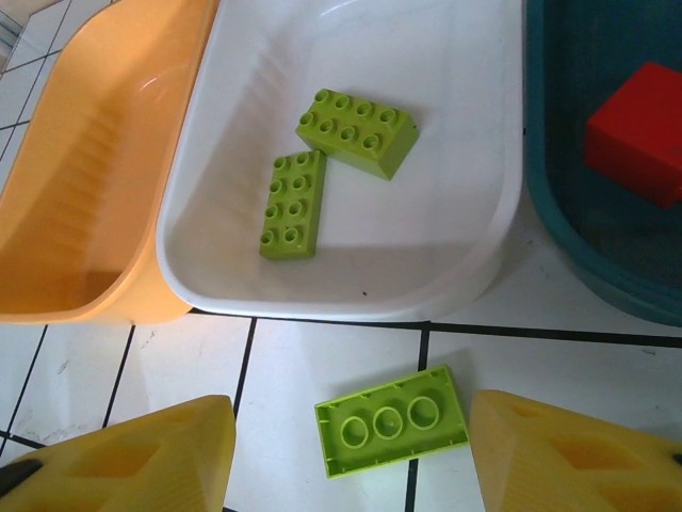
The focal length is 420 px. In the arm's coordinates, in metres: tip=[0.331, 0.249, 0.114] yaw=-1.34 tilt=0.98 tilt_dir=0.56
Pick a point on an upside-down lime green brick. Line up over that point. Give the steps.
Upside-down lime green brick: at (392, 432)
Spot straight below the gripper: (448, 432)
Error right in the image ≈ -0.023 m
Error up in the image ≈ 0.001 m
Image right, in the arm's axes = (cos(yaw), sin(yaw)) = (cos(-1.34), sin(-1.34)) = (0.229, -0.973)
Image up, in the arm's axes = (-sin(yaw), cos(yaw)) = (0.973, 0.229)
Move = error right · image right + error up · image up = -0.023 · (0.229, -0.973) + 0.001 · (0.973, 0.229) = (-0.004, 0.023) m
Goal = tip + move = (0.331, 0.249) + (-0.004, 0.023) = (0.327, 0.272) m
Distance to move = √((-0.004)² + 0.023²) = 0.023 m
Lined up to begin with (within 0.02 m)? 0.023 ≥ 0.02, so no
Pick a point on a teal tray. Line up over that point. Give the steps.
Teal tray: at (597, 235)
Spot straight below the gripper: (448, 432)
Error right in the image ≈ 0.071 m
Error up in the image ≈ 0.074 m
Image right, in the arm's axes = (cos(yaw), sin(yaw)) = (cos(-1.34), sin(-1.34)) = (0.229, -0.973)
Image up, in the arm's axes = (-sin(yaw), cos(yaw)) = (0.973, 0.229)
Move = error right · image right + error up · image up = 0.071 · (0.229, -0.973) + 0.074 · (0.973, 0.229) = (0.088, -0.052) m
Goal = tip + move = (0.331, 0.249) + (0.088, -0.052) = (0.419, 0.197) m
Distance to move = √(0.088² + (-0.052)²) = 0.102 m
Lined up to begin with (within 0.02 m)? 0.102 ≥ 0.02, so no
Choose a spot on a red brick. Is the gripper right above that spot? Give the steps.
Red brick: at (639, 133)
Spot straight below the gripper: (448, 432)
Error right in the image ≈ 0.088 m
Error up in the image ≈ 0.096 m
Image right, in the arm's axes = (cos(yaw), sin(yaw)) = (cos(-1.34), sin(-1.34)) = (0.229, -0.973)
Image up, in the arm's axes = (-sin(yaw), cos(yaw)) = (0.973, 0.229)
Move = error right · image right + error up · image up = 0.088 · (0.229, -0.973) + 0.096 · (0.973, 0.229) = (0.114, -0.064) m
Goal = tip + move = (0.331, 0.249) + (0.114, -0.064) = (0.445, 0.185) m
Distance to move = √(0.114² + (-0.064)²) = 0.131 m
Lined up (within 0.02 m)? 0.131 ≥ 0.02, so no
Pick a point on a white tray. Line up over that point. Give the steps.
White tray: at (426, 224)
Spot straight below the gripper: (448, 432)
Error right in the image ≈ 0.000 m
Error up in the image ≈ 0.098 m
Image right, in the arm's axes = (cos(yaw), sin(yaw)) = (cos(-1.34), sin(-1.34)) = (0.229, -0.973)
Image up, in the arm's axes = (-sin(yaw), cos(yaw)) = (0.973, 0.229)
Move = error right · image right + error up · image up = 0.000 · (0.229, -0.973) + 0.098 · (0.973, 0.229) = (0.095, 0.022) m
Goal = tip + move = (0.331, 0.249) + (0.095, 0.022) = (0.426, 0.271) m
Distance to move = √(0.095² + 0.022²) = 0.098 m
Lined up to begin with (within 0.02 m)? 0.098 ≥ 0.02, so no
